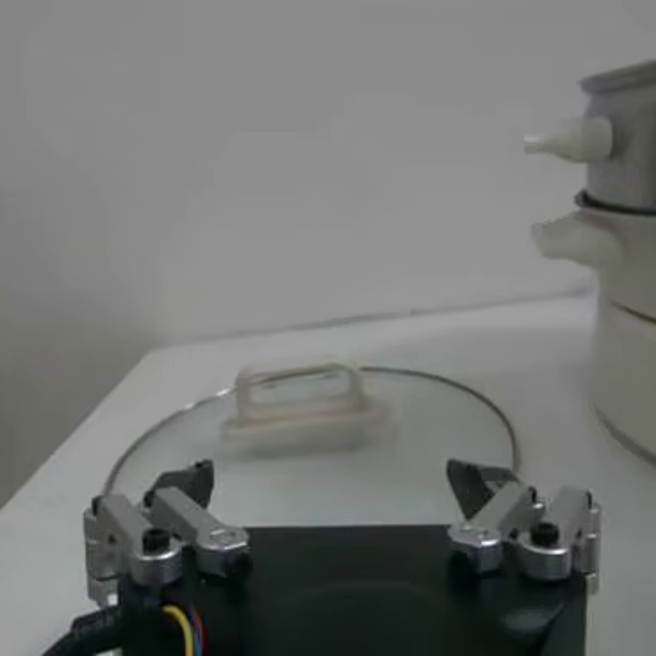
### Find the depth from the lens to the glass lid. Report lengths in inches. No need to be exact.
17

